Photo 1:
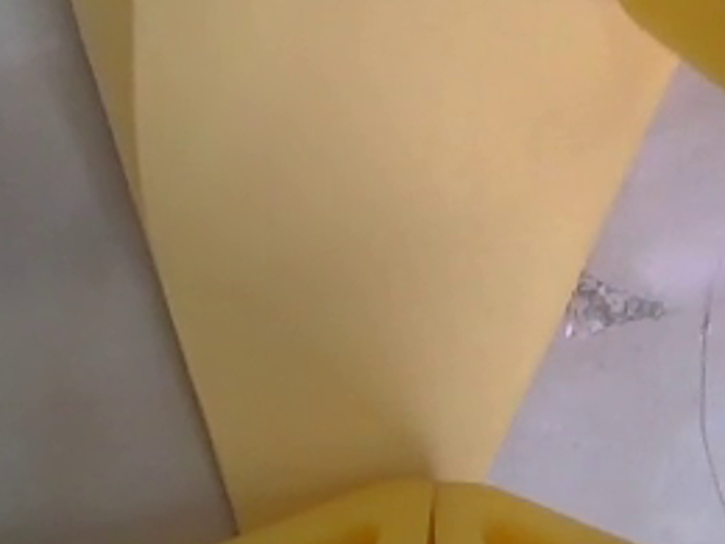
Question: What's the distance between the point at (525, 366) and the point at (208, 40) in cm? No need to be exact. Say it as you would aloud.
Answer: four centimetres

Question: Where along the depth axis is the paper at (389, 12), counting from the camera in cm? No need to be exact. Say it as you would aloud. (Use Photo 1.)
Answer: nine centimetres

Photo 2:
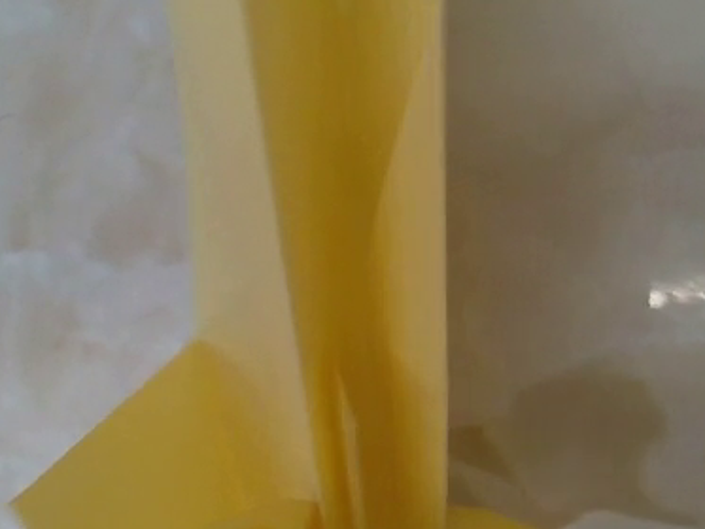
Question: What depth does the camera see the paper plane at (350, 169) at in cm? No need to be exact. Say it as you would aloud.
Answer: fourteen centimetres

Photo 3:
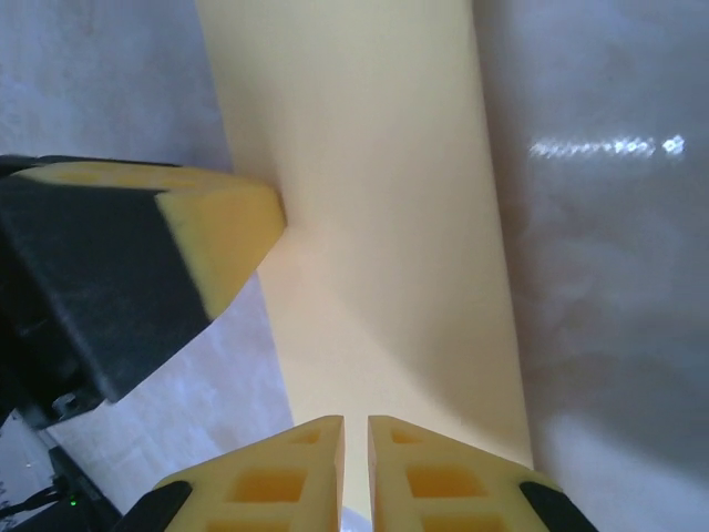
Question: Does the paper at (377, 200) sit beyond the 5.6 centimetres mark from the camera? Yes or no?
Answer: yes

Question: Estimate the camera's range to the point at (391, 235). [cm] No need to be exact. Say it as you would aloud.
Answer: eleven centimetres

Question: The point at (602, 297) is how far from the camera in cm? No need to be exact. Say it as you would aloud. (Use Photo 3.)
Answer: eight centimetres

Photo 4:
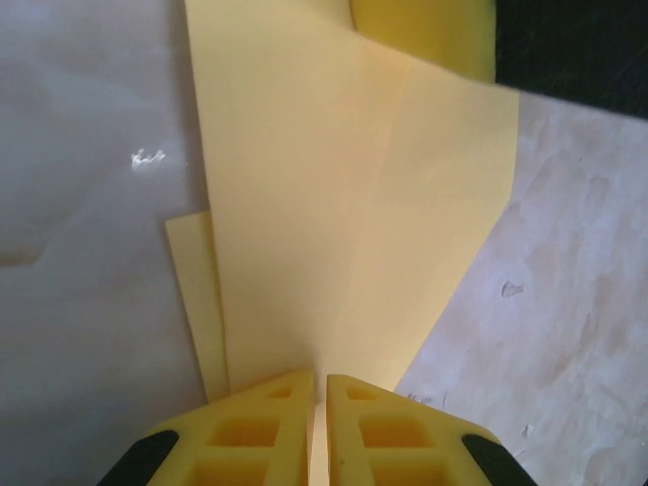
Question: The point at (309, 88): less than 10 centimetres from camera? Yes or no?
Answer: yes

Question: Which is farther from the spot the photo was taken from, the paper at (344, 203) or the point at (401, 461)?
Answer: the paper at (344, 203)

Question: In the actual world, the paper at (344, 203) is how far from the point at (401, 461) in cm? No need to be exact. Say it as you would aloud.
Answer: five centimetres

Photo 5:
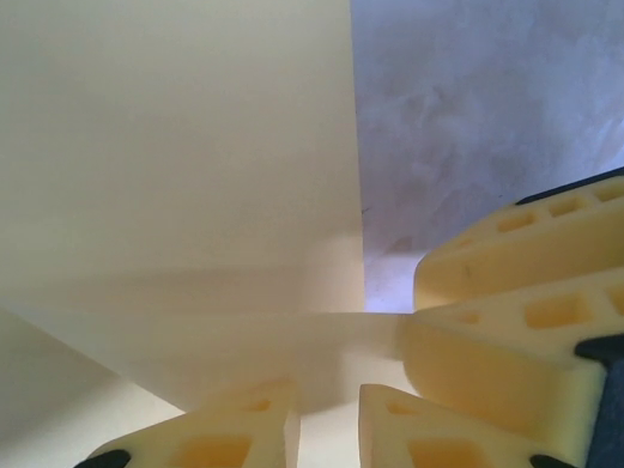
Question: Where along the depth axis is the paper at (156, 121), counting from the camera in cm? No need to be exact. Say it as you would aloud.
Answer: nine centimetres

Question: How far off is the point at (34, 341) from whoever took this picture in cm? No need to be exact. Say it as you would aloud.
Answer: nine centimetres

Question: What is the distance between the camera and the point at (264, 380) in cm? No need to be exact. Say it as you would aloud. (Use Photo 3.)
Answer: seventeen centimetres

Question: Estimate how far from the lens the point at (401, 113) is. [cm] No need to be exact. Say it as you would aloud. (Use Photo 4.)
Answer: ten centimetres

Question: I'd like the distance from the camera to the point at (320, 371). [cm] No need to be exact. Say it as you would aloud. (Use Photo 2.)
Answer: thirteen centimetres

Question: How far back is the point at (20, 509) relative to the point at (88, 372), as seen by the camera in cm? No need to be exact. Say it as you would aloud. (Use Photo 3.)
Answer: twenty-seven centimetres

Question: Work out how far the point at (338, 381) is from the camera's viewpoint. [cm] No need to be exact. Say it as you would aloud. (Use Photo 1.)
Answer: nine centimetres

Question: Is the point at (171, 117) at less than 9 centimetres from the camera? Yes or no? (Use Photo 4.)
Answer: yes

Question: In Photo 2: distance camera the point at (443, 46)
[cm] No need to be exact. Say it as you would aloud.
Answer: thirteen centimetres

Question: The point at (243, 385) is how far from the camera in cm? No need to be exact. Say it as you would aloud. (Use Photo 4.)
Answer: nine centimetres

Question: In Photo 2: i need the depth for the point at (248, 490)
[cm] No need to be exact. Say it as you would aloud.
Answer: sixteen centimetres

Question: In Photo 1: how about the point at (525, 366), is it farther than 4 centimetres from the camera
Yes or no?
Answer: yes

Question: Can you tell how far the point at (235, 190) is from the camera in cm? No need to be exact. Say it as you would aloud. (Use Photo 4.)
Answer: eight centimetres

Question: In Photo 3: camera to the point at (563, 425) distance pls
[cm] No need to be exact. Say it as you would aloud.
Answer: ten centimetres

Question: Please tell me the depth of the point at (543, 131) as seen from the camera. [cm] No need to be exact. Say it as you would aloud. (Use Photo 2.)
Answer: twelve centimetres

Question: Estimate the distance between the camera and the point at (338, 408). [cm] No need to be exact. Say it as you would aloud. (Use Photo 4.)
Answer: seven centimetres

